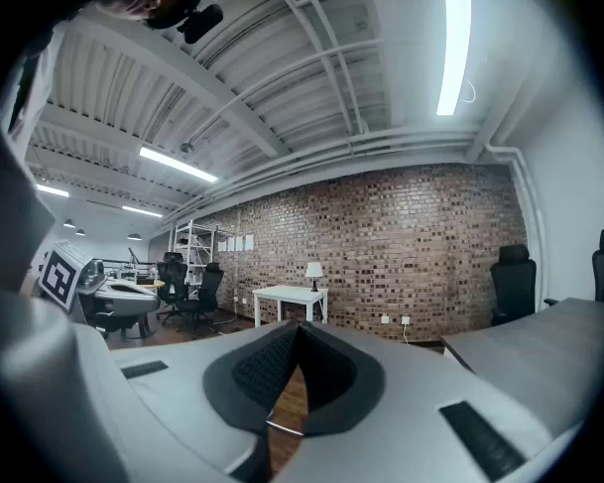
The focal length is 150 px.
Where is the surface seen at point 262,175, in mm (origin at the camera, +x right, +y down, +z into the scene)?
(-605, -1017, 2137)

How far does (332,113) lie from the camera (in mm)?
1438

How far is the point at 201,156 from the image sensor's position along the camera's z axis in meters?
2.034

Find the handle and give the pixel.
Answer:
(284, 426)

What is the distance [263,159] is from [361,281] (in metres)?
2.391

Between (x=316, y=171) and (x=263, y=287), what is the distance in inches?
78.45

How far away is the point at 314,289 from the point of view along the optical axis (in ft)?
5.551

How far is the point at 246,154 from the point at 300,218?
1381mm

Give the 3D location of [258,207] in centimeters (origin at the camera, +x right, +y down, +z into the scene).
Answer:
(-77.7, -60.3, 257.2)

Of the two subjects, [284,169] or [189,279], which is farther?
[189,279]

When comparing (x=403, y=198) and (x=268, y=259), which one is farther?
(x=268, y=259)

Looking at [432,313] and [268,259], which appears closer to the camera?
[432,313]

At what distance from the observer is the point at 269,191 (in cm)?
247.4

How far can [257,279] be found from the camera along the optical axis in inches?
93.78

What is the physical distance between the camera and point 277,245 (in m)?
2.282

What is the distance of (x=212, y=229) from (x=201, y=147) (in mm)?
1727

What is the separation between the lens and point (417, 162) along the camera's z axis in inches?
58.71

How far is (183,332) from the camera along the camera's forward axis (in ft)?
5.139
